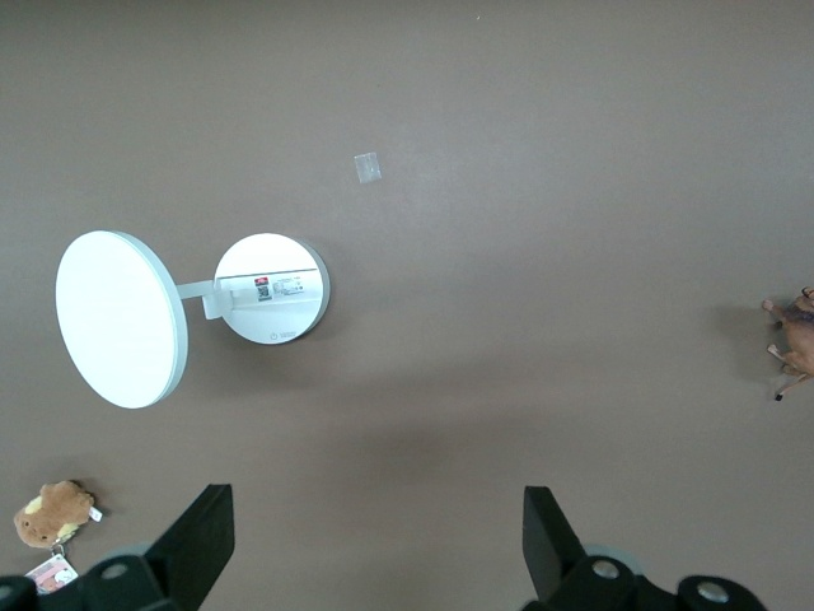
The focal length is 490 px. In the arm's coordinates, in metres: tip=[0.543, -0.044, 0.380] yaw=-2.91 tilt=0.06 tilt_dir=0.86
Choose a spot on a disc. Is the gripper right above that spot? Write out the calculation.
Disc: at (270, 290)
Going straight down, the gripper lands at: (419, 323)
Error right in the picture: about -0.158 m
Error up in the picture: about 0.041 m
Picture right, in the arm's axes = (cos(yaw), sin(yaw)) = (cos(-2.91), sin(-2.91)) = (-0.973, -0.230)
Picture up, in the arm's axes = (-sin(yaw), cos(yaw)) = (0.230, -0.973)
Move = error right * picture right + error up * picture up = -0.158 * (-0.973, -0.230) + 0.041 * (0.230, -0.973) = (0.163, -0.004) m
Goal = tip + move = (0.543, -0.044) + (0.163, -0.004) = (0.706, -0.048) m
Length of the move = sqrt(0.163^2 + (-0.004)^2) = 0.163 m
Lined up (within 0.02 m)? 0.163 >= 0.02, so no
